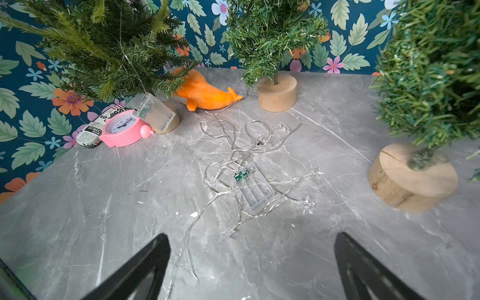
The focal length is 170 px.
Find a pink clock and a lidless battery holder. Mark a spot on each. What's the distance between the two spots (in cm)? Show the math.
Pink clock: at (125, 128), depth ≈ 46.8 cm
Lidless battery holder: at (257, 192), depth ≈ 32.0 cm
Difference across the image ≈ 38.2 cm
Depth difference = 46.8 - 32.0 = 14.8 cm
Straight-line distance = √(difference across the image² + depth difference²) = √(38.2² + 14.8²) = 41.0 cm
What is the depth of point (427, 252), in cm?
22.7
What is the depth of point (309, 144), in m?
0.374
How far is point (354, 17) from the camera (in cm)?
45.6
